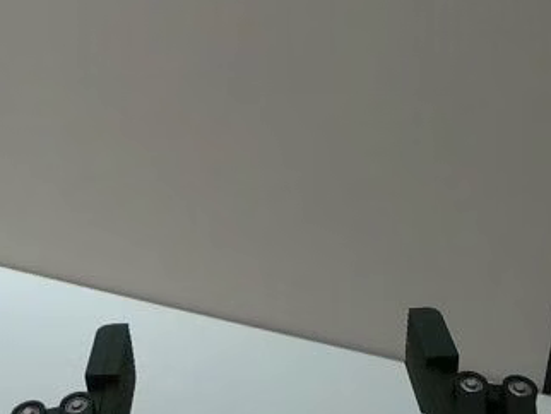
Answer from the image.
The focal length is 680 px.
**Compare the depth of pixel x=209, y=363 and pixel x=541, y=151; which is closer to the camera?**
pixel x=541, y=151

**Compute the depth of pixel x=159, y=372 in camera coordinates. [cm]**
~42 cm

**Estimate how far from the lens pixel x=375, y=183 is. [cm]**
~38 cm

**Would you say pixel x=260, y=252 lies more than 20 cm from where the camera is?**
yes

